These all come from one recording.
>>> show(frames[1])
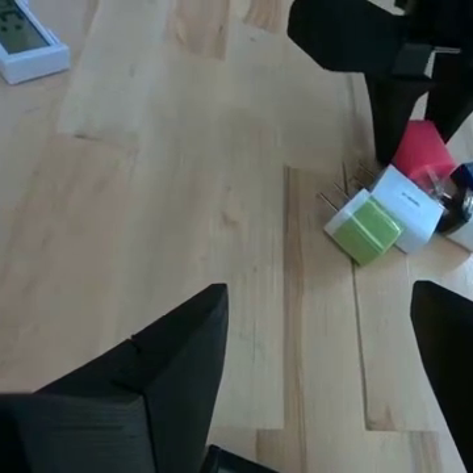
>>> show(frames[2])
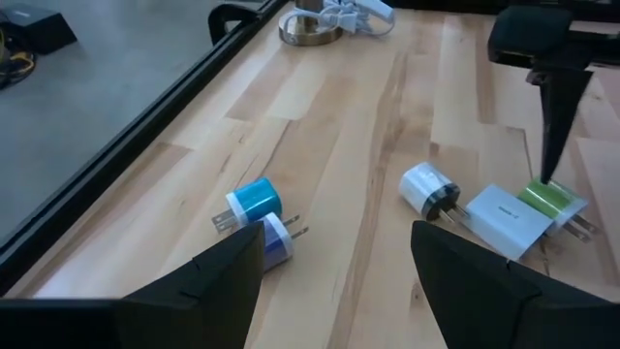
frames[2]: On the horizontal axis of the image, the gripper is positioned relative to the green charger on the left.
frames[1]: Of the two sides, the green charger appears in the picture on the right.
